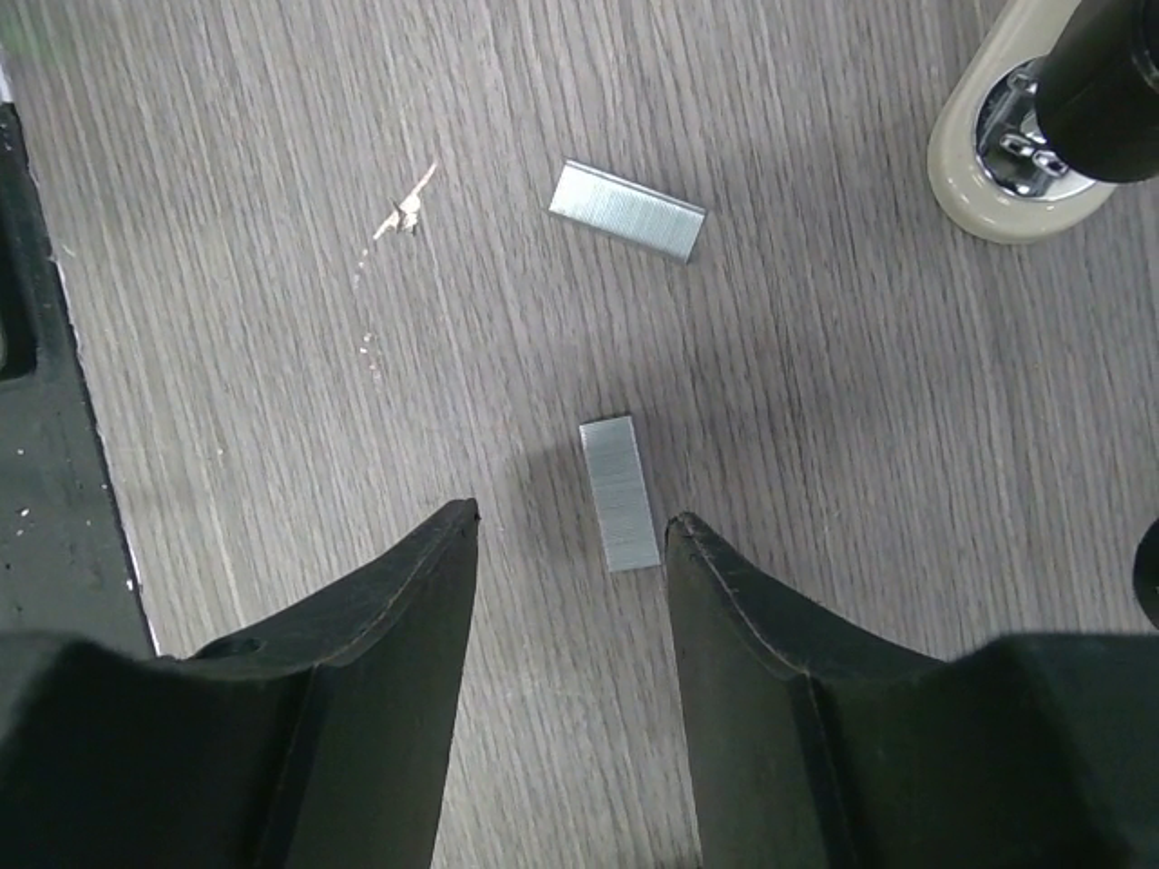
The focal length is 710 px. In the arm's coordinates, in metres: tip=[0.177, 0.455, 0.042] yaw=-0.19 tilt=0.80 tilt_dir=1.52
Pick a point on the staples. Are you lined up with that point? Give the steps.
Staples: pixel (620, 493)
Where the gripper would land if lowered straight down: (585, 499)
Offset right in the image ~ 0.009 m
Offset up in the image ~ 0.003 m
Image right, in the arm's axes = (cos(yaw), sin(yaw)) = (cos(-0.19), sin(-0.19)) = (0.982, -0.189)
Image up, in the arm's axes = (-sin(yaw), cos(yaw)) = (0.189, 0.982)
Move = offset right * image right + offset up * image up = 0.009 * (0.982, -0.189) + 0.003 * (0.189, 0.982) = (0.009, 0.001) m
Goal = tip + move = (0.177, 0.455) + (0.009, 0.001) = (0.186, 0.456) m
Length of the move = sqrt(0.009**2 + 0.001**2) = 0.009 m
Lined up (within 0.02 m)? 0.009 < 0.02, so yes
